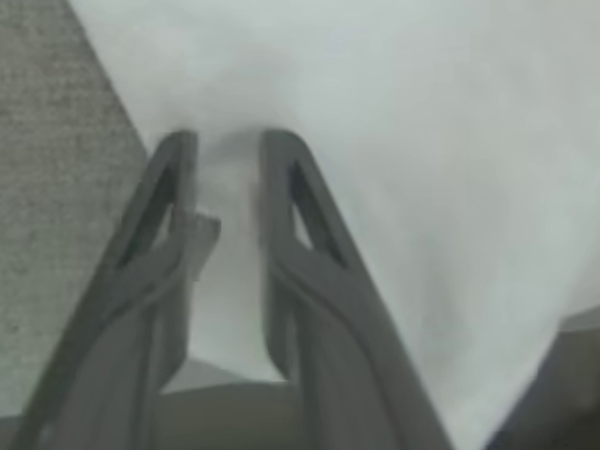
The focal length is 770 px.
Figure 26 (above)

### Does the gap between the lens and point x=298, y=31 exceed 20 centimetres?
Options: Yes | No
No

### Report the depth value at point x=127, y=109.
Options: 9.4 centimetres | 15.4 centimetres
9.4 centimetres

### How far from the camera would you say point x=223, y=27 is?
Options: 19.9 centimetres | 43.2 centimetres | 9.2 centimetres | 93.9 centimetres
9.2 centimetres

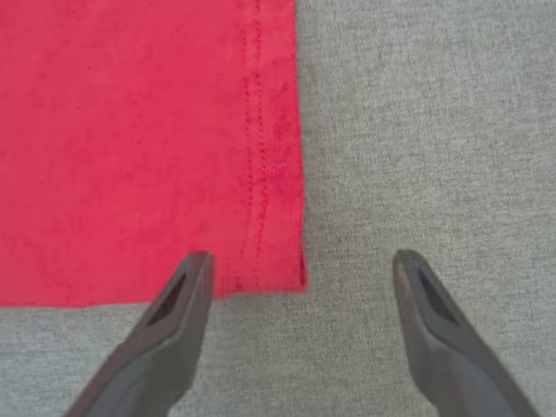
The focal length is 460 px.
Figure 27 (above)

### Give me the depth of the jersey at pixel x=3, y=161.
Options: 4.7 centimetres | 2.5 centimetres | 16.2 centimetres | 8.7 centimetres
16.2 centimetres

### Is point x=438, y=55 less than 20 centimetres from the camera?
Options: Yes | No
Yes

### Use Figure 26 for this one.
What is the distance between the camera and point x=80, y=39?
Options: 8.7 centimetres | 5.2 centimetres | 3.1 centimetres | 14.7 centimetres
8.7 centimetres

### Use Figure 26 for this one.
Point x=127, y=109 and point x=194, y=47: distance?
1.2 centimetres.

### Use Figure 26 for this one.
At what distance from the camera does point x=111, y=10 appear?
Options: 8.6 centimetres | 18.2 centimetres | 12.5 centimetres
8.6 centimetres

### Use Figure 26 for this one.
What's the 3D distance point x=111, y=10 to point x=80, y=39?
0.5 centimetres.

